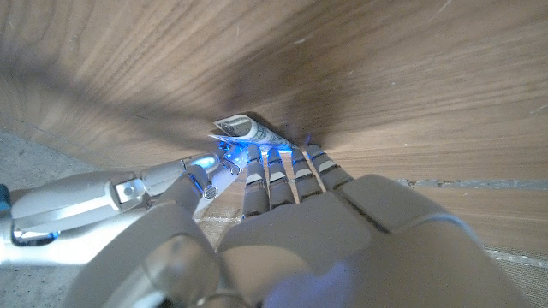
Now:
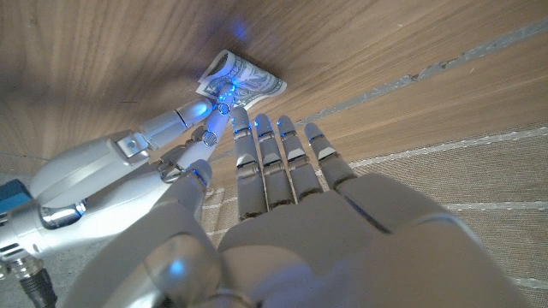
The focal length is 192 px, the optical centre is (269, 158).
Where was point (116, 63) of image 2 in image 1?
[139, 88]
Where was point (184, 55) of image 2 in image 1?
[204, 102]
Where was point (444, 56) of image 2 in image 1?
[442, 177]
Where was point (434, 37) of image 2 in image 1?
[435, 161]
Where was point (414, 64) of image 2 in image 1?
[413, 174]
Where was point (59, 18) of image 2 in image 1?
[100, 44]
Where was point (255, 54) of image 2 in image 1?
[269, 122]
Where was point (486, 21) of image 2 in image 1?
[483, 166]
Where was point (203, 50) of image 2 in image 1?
[222, 105]
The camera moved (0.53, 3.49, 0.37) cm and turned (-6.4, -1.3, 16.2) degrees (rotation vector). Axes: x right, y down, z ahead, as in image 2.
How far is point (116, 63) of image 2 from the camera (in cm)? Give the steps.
In image 1: (139, 88)
Lens distortion: small, but non-square pixels can throw off triangulation
Depth ≈ 17.6 cm
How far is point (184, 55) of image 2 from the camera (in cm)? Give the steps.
In image 1: (204, 102)
Lens distortion: small, but non-square pixels can throw off triangulation
Depth ≈ 16.8 cm
